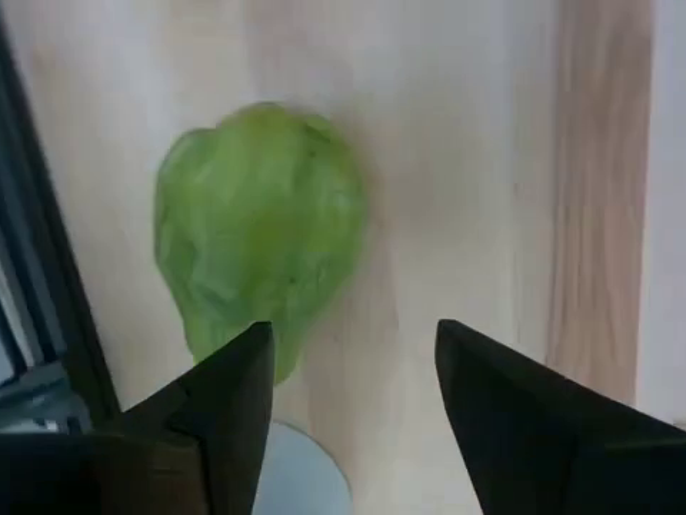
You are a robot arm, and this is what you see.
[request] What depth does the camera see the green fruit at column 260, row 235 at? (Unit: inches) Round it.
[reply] 5 in
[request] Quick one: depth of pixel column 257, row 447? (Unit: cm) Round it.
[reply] 9 cm
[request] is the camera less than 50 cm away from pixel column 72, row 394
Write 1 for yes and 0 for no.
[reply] 1
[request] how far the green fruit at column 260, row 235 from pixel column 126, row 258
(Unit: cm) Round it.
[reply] 10 cm
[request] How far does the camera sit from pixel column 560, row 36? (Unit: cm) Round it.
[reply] 15 cm
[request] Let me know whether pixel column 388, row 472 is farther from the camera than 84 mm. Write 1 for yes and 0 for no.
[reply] 1
